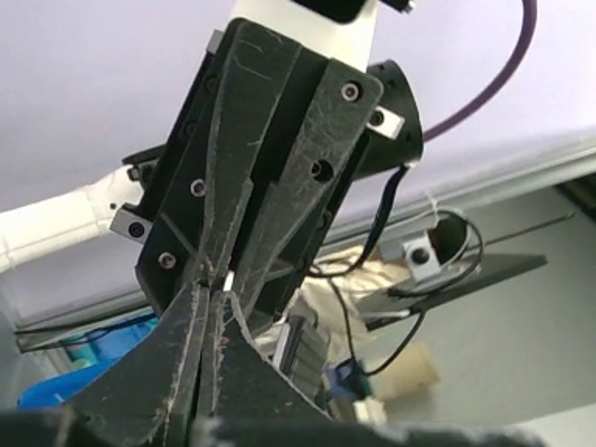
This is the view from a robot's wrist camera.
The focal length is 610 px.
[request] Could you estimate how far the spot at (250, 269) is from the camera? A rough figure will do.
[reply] 18cm.
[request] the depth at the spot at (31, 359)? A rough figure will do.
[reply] 84cm.
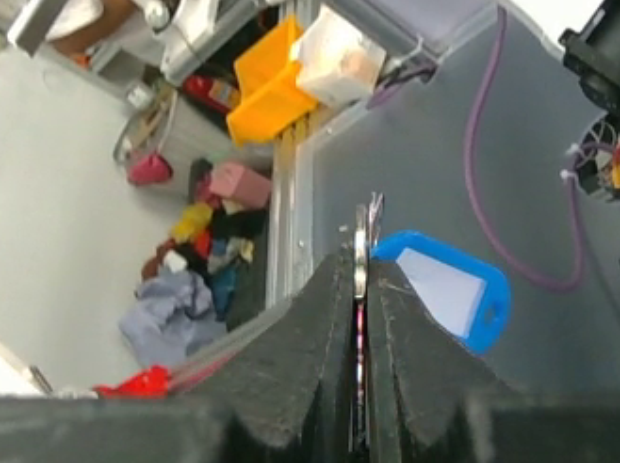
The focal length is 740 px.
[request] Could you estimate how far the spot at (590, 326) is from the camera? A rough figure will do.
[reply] 57cm.
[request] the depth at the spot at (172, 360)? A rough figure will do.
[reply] 249cm.
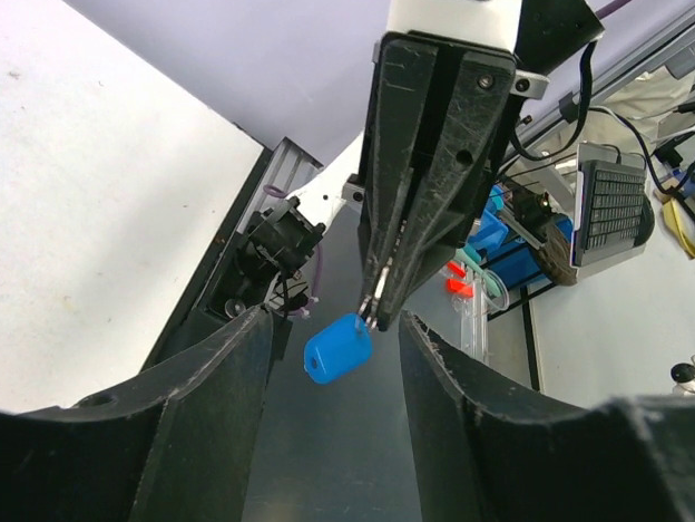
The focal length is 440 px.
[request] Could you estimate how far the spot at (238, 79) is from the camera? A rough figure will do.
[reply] 76cm.
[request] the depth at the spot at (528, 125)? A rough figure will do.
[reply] 70cm.
